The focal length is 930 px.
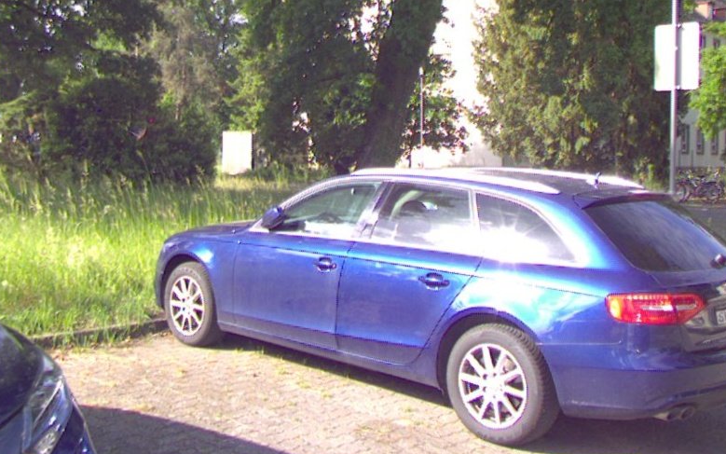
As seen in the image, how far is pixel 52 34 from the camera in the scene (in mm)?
26553

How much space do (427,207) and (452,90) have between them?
39998 millimetres

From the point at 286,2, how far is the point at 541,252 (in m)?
21.6

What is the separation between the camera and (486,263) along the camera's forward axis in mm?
5417

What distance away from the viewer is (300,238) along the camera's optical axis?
6.37 m

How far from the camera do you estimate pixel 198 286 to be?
7259 mm

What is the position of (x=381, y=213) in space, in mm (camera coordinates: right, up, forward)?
(105, 83, 6038)

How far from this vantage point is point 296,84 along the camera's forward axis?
72.6ft

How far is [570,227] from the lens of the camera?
17.5 feet

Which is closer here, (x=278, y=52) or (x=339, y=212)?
(x=339, y=212)

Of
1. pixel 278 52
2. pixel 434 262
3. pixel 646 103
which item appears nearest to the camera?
pixel 434 262

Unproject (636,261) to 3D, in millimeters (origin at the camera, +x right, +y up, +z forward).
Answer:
(1362, -158, 4969)

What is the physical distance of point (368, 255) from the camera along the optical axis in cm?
589

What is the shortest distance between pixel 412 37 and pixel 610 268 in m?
15.9

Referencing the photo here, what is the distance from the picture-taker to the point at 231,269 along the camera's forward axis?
6.83 metres

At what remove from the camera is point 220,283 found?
6889 millimetres

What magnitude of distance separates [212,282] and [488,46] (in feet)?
131

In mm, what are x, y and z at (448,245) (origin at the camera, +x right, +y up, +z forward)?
(488, -102, 5621)

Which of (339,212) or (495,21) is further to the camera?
(495,21)

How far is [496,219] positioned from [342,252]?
1.22 m

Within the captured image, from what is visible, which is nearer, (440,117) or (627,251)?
(627,251)

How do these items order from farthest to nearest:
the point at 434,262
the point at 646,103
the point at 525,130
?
the point at 525,130 > the point at 646,103 > the point at 434,262

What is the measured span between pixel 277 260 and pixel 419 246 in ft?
3.93
